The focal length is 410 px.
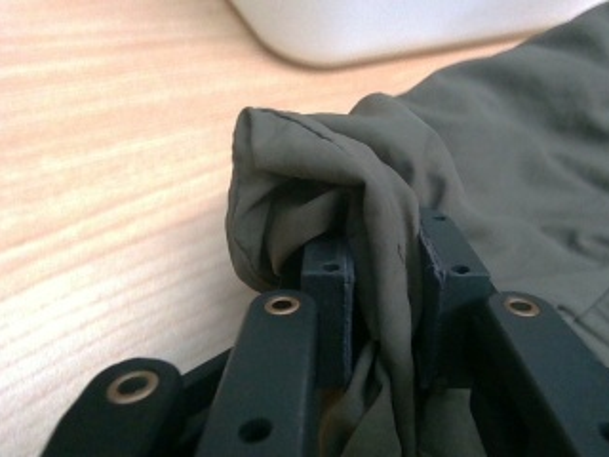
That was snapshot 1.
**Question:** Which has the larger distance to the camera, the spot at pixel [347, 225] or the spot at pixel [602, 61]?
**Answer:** the spot at pixel [602, 61]

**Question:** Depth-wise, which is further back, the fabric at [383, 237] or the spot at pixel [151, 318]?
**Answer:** the spot at pixel [151, 318]

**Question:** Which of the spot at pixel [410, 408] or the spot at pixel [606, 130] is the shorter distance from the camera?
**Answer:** the spot at pixel [410, 408]

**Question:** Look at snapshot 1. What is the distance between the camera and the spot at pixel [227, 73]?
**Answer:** around 184 mm

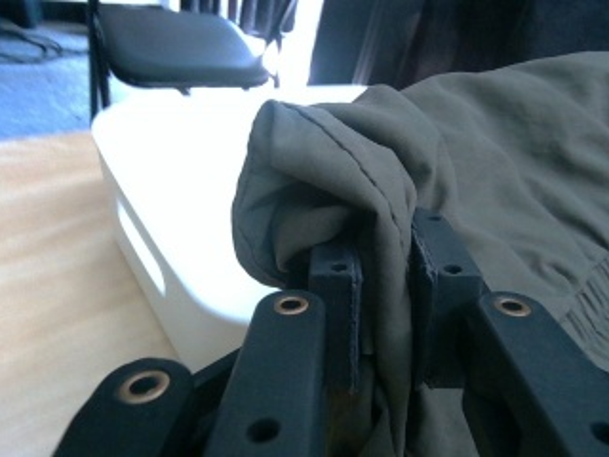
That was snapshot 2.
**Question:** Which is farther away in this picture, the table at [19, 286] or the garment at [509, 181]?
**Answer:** the table

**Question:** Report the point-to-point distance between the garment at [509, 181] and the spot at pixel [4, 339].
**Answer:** around 285 mm

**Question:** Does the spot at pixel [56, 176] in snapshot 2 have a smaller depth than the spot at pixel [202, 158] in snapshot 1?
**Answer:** no

